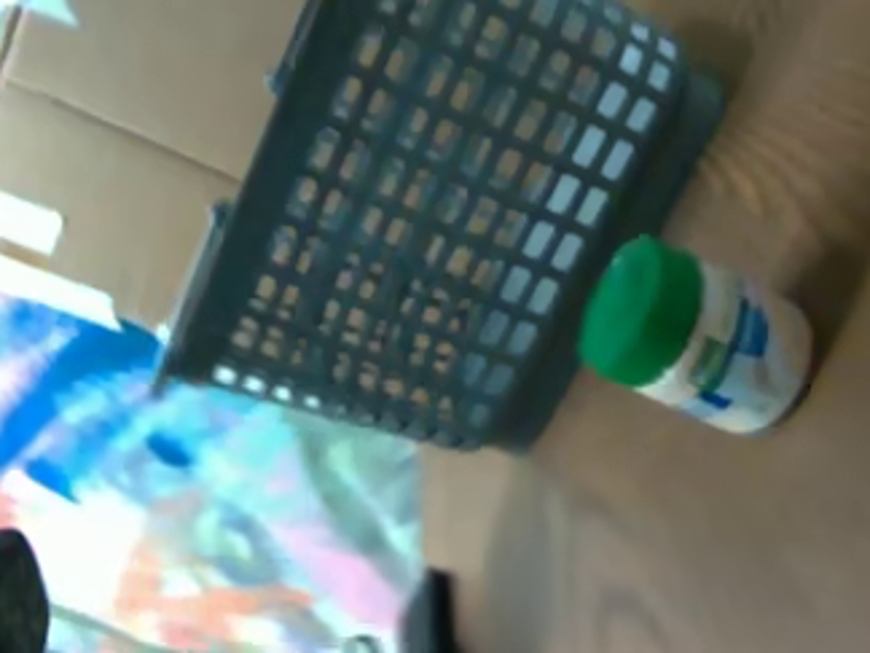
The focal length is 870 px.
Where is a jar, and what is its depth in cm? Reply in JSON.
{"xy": [696, 337], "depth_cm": 36.1}
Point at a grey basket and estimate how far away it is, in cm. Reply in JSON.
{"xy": [495, 122], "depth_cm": 55.6}
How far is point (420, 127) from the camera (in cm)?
55.0
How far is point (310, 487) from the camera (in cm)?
112.7
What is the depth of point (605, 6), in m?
0.561
